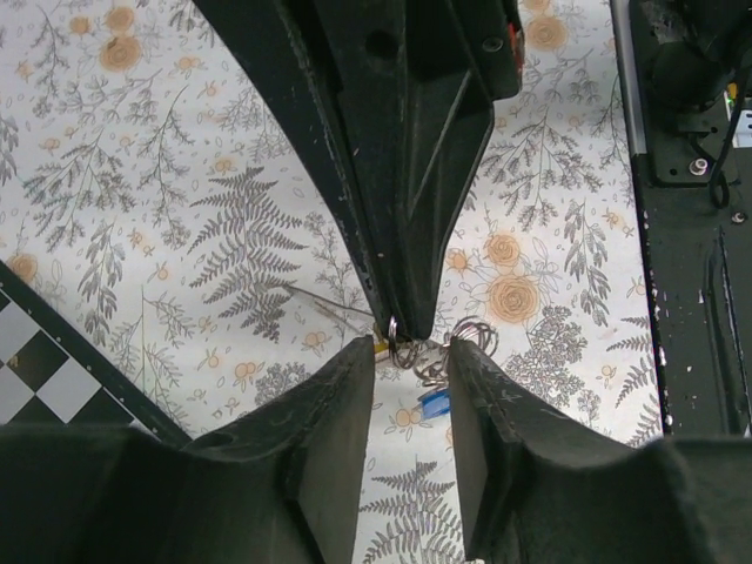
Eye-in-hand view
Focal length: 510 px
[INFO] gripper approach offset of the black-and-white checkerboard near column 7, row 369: 0.115 meters
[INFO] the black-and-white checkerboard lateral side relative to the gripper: Left
